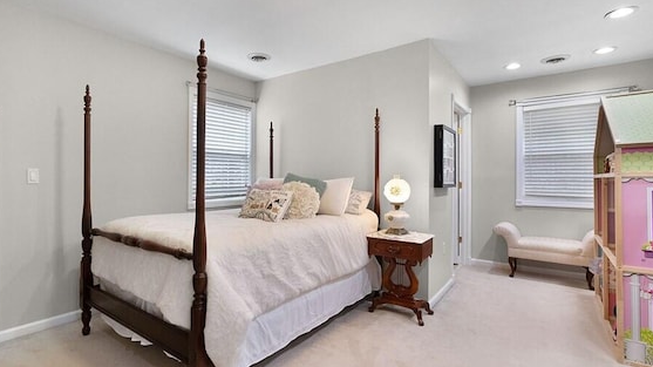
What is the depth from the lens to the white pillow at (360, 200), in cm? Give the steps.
Edges: (362, 190), (355, 214)
Physical span across the line of sight ≈ 25.3 cm
Span in the image = √((362 - 355)² + (214 - 190)²) = 25 px
Focal length ≈ 340 px
Distance = focal length · physical span / span in the image = 340 · 25.3 / 25 = 344.1 cm
